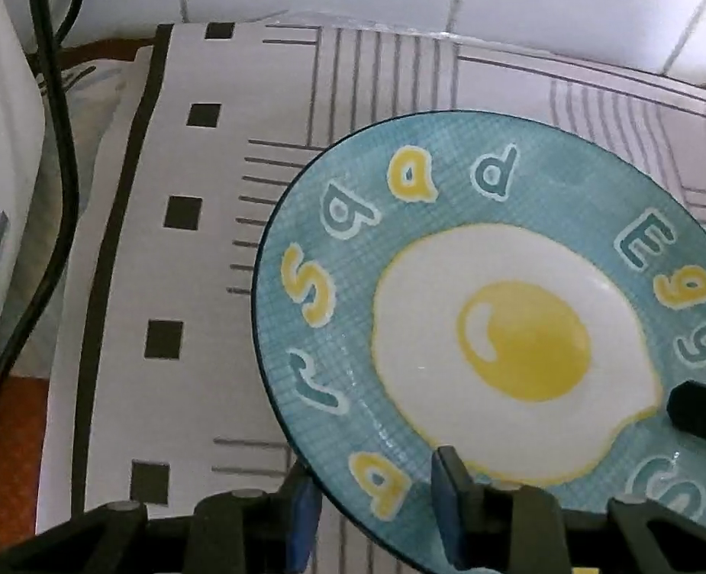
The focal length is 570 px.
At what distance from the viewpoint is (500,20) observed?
12.20 inches

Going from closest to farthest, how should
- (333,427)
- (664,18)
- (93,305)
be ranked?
(333,427) → (93,305) → (664,18)

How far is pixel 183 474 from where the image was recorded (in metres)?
0.208

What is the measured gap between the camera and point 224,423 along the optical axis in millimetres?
218

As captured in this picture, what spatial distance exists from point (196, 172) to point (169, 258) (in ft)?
0.151

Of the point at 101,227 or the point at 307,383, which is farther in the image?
the point at 101,227

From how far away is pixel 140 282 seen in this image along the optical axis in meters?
0.239

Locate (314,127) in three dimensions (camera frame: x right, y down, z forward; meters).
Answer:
(-0.019, -0.079, 0.278)

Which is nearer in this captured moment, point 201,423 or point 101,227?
point 201,423

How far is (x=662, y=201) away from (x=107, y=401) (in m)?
0.250

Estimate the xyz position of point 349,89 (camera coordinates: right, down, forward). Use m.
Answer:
(-0.002, -0.104, 0.289)

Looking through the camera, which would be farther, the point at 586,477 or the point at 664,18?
the point at 664,18

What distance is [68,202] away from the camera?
0.193 m

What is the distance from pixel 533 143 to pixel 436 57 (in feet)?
0.324

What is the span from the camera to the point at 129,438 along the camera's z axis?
0.695 feet

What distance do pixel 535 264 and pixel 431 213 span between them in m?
0.047

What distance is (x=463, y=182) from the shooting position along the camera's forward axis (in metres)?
0.235

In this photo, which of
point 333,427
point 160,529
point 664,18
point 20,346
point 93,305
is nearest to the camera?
point 160,529

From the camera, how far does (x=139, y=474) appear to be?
206 millimetres

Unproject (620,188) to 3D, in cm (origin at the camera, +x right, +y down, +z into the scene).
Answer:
(11.6, -4.5, 22.9)

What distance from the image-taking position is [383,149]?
0.742 feet

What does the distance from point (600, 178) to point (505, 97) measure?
3.53 inches

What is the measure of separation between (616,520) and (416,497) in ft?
0.277
